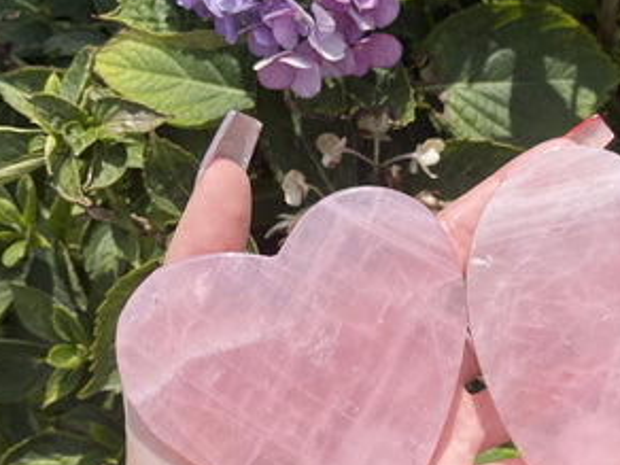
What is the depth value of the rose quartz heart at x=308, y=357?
The rose quartz heart at x=308, y=357 lies at roughly 0.546 m from the camera.
